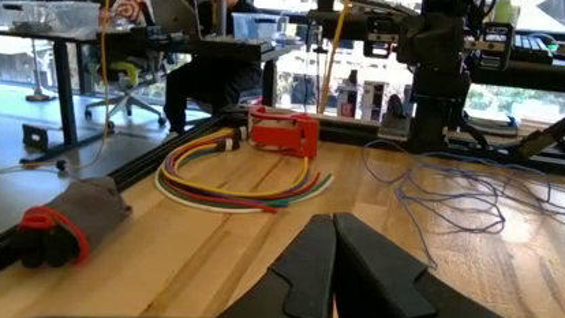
Q1. Give me the difference in range between pixel (122, 124) and pixel (558, 150), the first being farther. (in m) Reply in plain English.
A1. The front-to-back separation from pixel (558, 150) back to pixel (122, 124) is 2.93 m.

Q2. What distance separates pixel (558, 150) from pixel (59, 270) in m? Reply in plain English.
A2. The distance of pixel (558, 150) from pixel (59, 270) is about 0.77 m.

Q3. Can you tell how far pixel (59, 270) is from the camera in m? Reply in plain English.
A3. In this image, the depth of pixel (59, 270) is roughly 0.38 m.

Q4. Calculate the distance from pixel (21, 73) to pixel (281, 38). (in m) Reply in plain English.
A4. Pixel (21, 73) and pixel (281, 38) sit about 3.35 m from each other.

Q5. Figure out whether pixel (21, 73) or pixel (281, 38) is nearer the camera. Reply in plain English.
A5. Looking at pixel (281, 38) and pixel (21, 73), what sits nearer the lens is pixel (281, 38).

